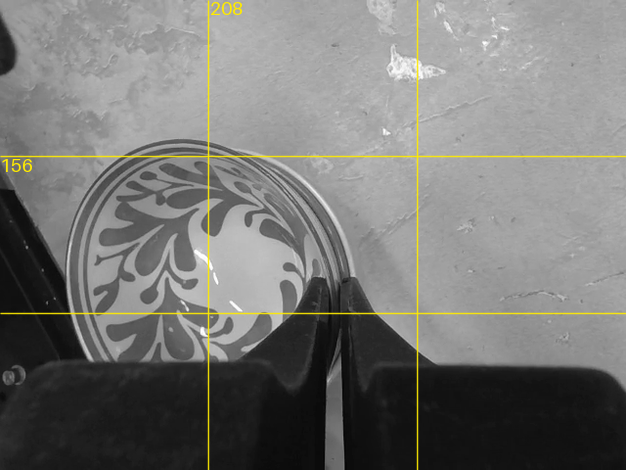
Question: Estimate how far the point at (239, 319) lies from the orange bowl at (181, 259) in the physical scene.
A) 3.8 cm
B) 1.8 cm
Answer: A

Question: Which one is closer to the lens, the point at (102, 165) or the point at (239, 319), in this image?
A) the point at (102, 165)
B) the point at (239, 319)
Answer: B

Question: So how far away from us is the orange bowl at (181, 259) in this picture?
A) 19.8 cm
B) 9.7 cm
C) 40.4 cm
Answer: A

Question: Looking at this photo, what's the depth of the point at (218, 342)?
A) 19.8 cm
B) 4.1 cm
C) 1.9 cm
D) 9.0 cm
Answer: A

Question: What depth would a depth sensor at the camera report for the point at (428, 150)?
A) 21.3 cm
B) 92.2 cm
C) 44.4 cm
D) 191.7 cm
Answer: A

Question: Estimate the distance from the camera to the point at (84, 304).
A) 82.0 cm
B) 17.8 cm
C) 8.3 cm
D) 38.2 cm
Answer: B

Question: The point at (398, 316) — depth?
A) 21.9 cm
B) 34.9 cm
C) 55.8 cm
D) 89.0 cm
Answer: A

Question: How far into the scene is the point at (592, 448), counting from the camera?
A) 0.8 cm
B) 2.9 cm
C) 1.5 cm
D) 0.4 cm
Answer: B

